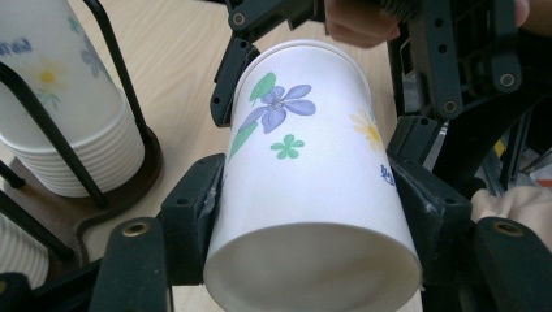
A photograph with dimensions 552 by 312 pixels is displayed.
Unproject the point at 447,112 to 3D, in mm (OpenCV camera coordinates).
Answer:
(68, -18, 112)

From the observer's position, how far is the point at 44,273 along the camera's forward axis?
0.539 ft

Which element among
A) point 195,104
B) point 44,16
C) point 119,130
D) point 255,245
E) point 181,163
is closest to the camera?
point 255,245

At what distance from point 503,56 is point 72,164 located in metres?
0.21

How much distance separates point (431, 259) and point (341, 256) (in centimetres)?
2.5

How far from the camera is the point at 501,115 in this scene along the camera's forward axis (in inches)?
14.94

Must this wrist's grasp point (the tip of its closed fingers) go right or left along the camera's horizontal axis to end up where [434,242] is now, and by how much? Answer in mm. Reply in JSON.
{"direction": "right", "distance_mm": 29}

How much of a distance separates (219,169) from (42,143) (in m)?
0.14

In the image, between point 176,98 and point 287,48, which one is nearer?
point 287,48

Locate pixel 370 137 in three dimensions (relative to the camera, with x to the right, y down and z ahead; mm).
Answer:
(27, -5, 80)

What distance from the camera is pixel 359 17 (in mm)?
139

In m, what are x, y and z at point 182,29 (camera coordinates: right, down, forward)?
(-0.132, -0.180, 0.397)

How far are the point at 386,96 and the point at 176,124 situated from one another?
0.804 ft

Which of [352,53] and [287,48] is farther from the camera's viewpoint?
[352,53]

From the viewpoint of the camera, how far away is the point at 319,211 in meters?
0.06

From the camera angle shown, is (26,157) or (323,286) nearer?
(323,286)

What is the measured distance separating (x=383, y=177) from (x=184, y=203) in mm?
50

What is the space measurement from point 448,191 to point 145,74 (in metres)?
0.33

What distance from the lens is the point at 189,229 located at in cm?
6.6

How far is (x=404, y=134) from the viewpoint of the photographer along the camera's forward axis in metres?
0.12

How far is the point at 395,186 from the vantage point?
7.6 centimetres

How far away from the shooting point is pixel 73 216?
0.624ft

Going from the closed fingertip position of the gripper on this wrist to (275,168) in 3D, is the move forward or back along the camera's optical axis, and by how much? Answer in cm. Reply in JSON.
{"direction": "back", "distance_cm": 4.6}

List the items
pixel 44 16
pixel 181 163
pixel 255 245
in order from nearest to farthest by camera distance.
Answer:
pixel 255 245 → pixel 44 16 → pixel 181 163

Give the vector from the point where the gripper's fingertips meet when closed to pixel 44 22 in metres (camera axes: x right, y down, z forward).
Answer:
(-0.117, -0.069, 0.017)

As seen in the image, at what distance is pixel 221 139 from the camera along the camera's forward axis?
0.27 metres

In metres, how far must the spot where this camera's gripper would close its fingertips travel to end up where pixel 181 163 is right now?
0.16
